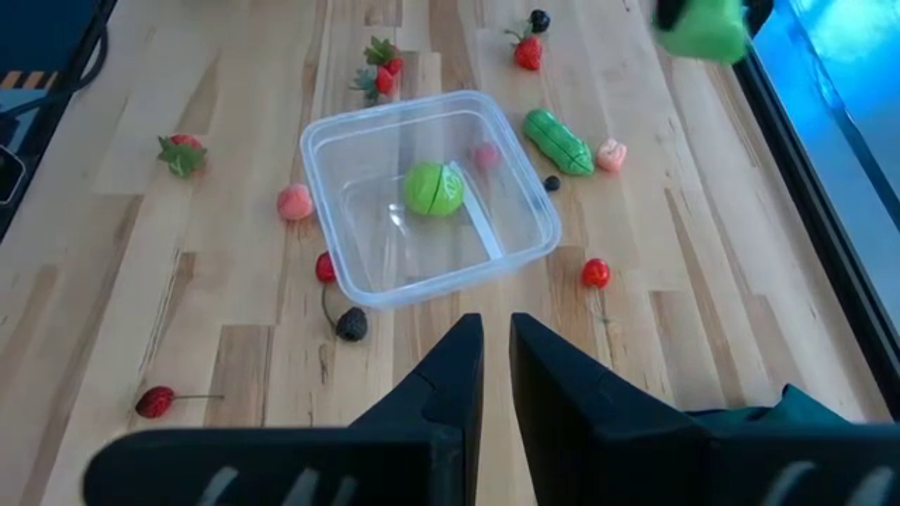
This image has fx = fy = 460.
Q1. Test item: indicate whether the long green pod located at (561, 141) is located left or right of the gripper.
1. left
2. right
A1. 2

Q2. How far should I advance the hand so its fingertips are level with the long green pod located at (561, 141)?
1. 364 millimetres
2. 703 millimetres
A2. 1

